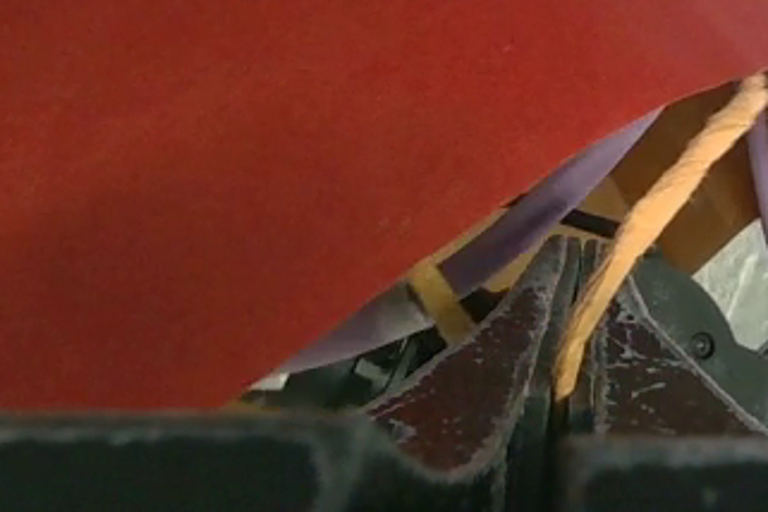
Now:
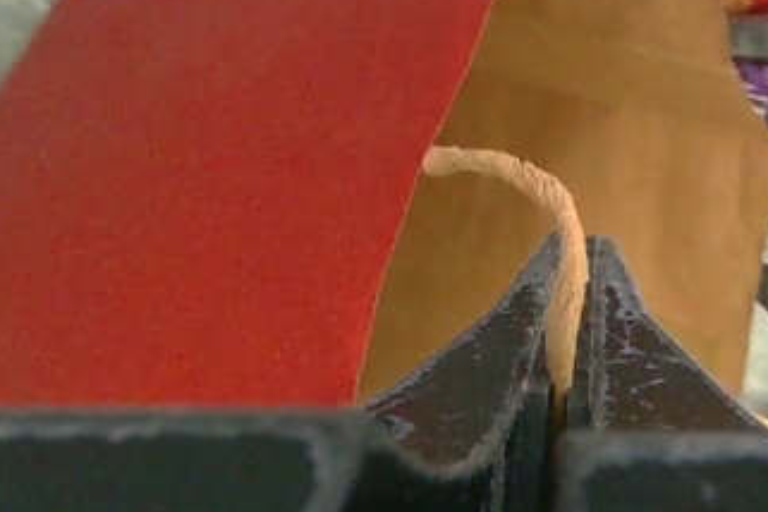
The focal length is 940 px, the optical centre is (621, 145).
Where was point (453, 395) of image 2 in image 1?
on the gripper
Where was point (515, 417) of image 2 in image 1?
on the gripper
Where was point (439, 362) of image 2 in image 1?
on the gripper
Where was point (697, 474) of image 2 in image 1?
on the gripper
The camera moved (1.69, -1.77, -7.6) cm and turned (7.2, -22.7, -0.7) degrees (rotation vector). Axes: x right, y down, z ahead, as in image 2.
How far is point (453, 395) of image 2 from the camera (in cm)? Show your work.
Match in image 1: it moves with the camera, so can't triangulate
Depth ≈ 8.6 cm
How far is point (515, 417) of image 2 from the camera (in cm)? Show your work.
Match in image 1: it moves with the camera, so can't triangulate
Depth ≈ 8.0 cm
